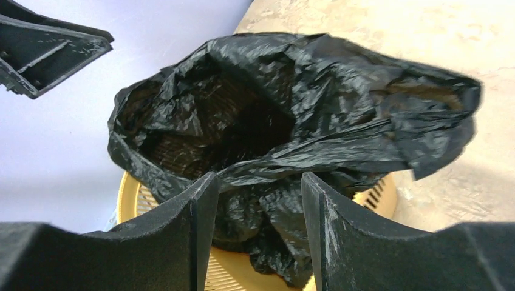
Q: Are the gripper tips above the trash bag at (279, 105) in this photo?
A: no
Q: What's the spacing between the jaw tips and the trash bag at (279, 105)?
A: about 115 mm
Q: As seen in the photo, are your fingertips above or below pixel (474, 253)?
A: above
